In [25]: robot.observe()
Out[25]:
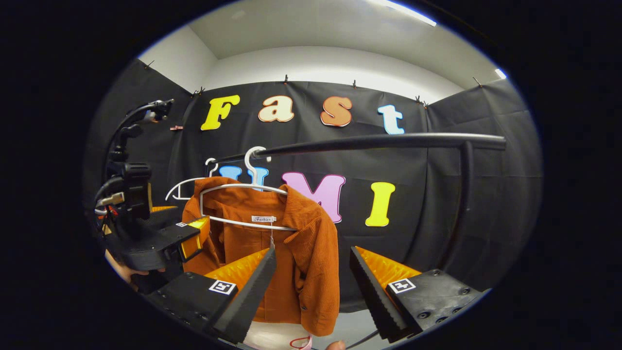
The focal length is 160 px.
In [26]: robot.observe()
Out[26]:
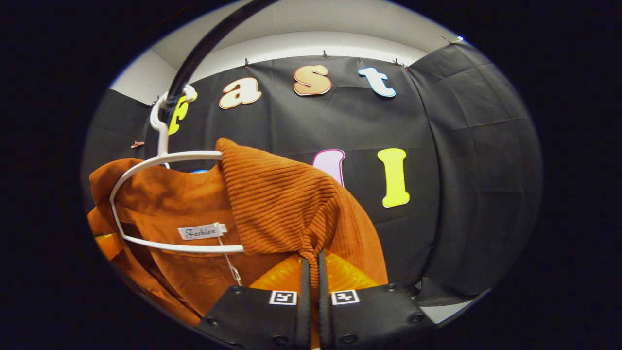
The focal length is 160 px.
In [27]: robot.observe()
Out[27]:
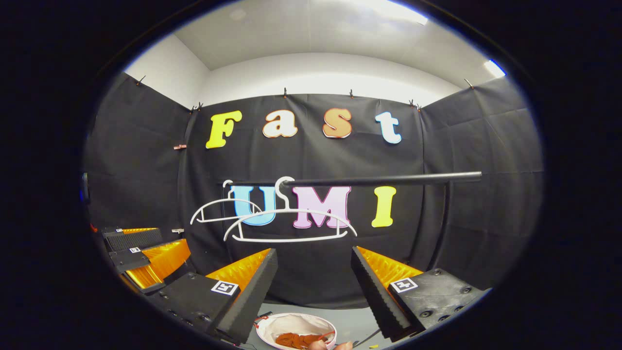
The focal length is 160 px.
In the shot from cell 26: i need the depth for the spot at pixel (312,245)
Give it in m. I'd say 0.126 meters.
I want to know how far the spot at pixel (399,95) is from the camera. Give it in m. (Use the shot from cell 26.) About 0.715 meters.
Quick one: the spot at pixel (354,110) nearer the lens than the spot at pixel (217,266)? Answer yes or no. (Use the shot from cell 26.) no
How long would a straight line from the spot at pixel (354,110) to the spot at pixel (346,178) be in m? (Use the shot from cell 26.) Just about 0.393 meters.
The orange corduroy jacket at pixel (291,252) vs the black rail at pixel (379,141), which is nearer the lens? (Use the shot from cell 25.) It's the black rail.
